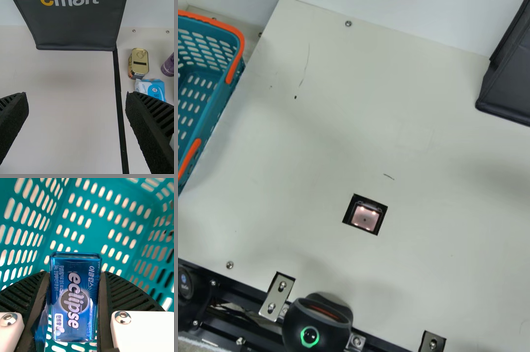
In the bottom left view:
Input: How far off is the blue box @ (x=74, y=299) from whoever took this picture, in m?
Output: Somewhere near 0.114 m.
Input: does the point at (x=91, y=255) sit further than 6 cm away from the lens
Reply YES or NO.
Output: YES
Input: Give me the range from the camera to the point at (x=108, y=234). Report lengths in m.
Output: Maybe 0.315 m.
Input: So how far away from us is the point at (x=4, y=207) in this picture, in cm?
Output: About 16.0 cm from the camera.
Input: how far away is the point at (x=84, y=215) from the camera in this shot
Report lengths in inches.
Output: Close to 12.1 in.
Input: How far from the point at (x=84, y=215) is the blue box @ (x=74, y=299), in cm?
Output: About 23.7 cm.
